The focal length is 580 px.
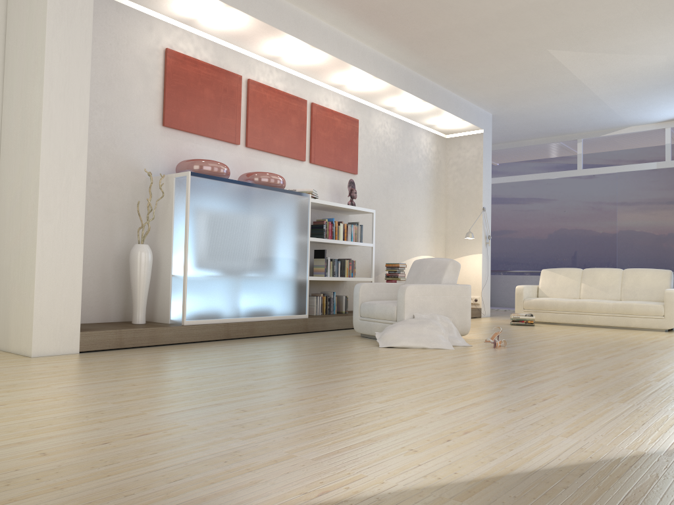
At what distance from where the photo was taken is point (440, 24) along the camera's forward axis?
22.2ft

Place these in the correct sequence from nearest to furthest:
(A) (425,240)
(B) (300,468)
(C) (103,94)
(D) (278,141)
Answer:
(B) (300,468) < (C) (103,94) < (D) (278,141) < (A) (425,240)

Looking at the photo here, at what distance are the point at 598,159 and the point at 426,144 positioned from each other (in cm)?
935

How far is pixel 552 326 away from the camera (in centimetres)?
826

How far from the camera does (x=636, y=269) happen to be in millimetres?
8563

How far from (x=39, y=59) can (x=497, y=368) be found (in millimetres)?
4030

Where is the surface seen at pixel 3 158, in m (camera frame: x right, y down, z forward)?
(-2.66, -0.75, 4.65)

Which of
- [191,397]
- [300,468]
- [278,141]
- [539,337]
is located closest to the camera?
[300,468]

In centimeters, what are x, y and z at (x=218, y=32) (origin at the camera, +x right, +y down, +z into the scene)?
(-128, -237, 629)

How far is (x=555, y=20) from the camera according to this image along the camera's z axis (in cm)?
658

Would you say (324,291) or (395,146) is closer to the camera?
(324,291)

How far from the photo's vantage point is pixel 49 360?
4087 mm

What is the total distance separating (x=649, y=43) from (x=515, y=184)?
30.8ft

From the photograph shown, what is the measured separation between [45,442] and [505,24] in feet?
21.1

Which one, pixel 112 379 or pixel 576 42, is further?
pixel 576 42

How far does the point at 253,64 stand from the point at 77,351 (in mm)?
3945

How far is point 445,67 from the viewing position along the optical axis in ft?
26.6

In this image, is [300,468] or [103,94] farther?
[103,94]

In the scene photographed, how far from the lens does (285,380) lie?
3476mm

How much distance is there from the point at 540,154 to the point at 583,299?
18.0 ft

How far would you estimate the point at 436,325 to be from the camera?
542 centimetres

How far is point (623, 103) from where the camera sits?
957 centimetres

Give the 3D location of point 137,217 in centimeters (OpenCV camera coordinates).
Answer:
(-193, -33, 564)
